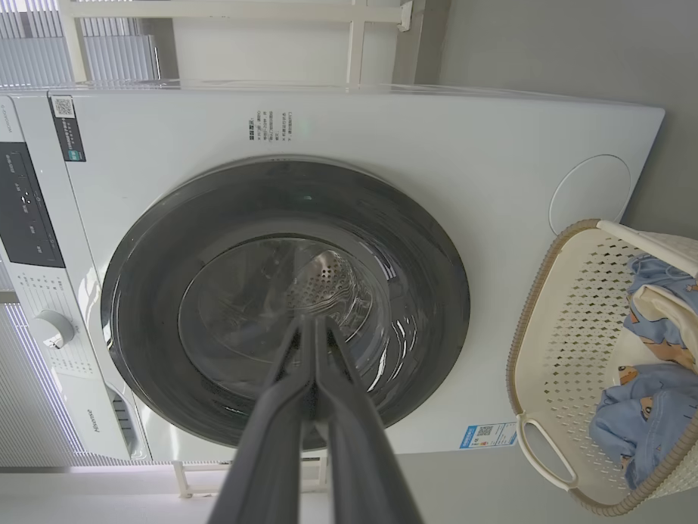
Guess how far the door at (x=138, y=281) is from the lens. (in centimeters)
40.1
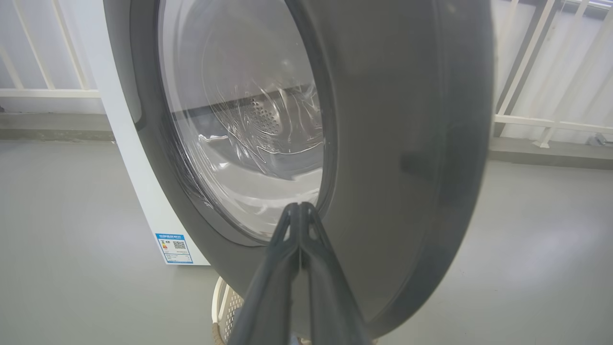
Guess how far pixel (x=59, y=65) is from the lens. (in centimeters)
96.5
